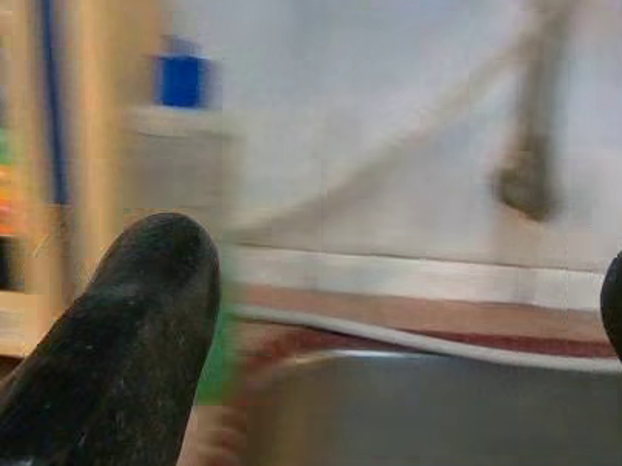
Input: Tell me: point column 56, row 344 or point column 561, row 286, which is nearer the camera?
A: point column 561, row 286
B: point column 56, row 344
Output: B
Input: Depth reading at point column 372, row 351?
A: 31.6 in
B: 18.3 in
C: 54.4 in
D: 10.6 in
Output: B
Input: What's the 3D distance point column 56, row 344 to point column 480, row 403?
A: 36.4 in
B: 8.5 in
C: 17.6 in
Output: C
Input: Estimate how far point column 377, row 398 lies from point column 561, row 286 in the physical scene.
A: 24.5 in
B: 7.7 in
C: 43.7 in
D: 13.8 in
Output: B
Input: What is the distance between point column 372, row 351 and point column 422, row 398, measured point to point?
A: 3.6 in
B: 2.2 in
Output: B
